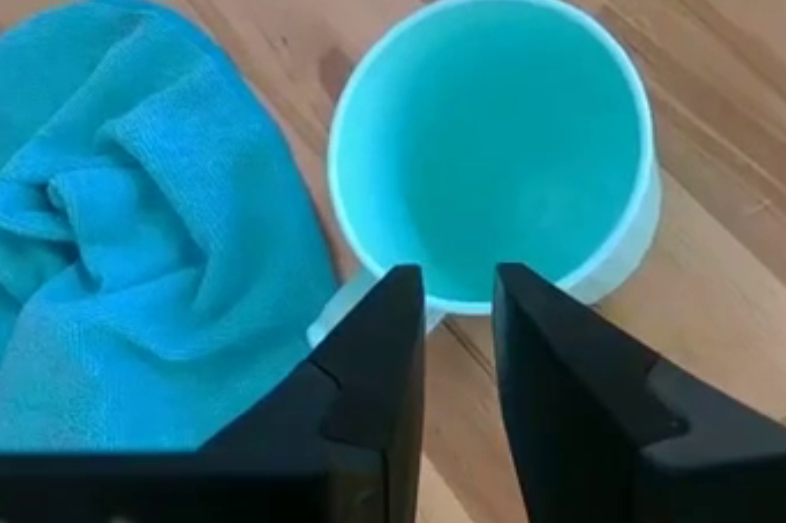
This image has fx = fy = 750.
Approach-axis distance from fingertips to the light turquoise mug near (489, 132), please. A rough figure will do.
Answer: 16 centimeters along the approach axis.
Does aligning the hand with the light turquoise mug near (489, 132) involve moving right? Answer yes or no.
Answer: Yes.
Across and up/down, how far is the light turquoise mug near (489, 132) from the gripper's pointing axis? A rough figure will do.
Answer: Move the gripper 2 centimeters right and 3 centimeters down.
